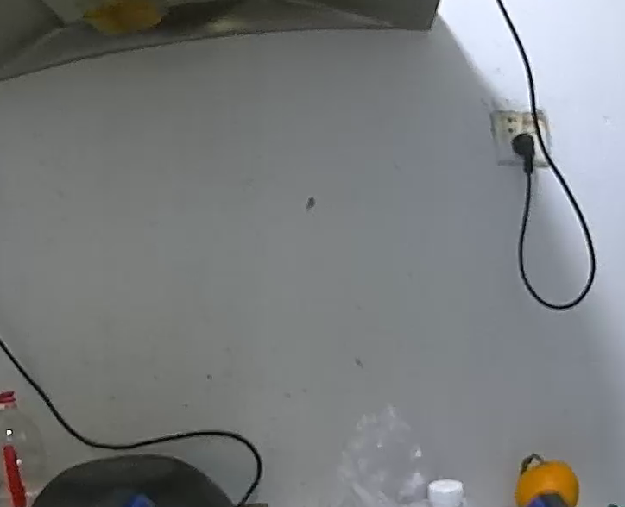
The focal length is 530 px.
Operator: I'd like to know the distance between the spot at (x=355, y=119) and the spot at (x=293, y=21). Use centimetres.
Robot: 19.6 centimetres.
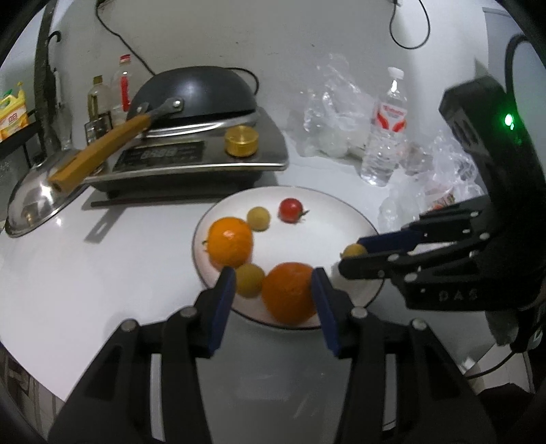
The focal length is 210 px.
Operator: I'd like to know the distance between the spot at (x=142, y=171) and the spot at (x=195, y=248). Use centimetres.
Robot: 13.3 centimetres.
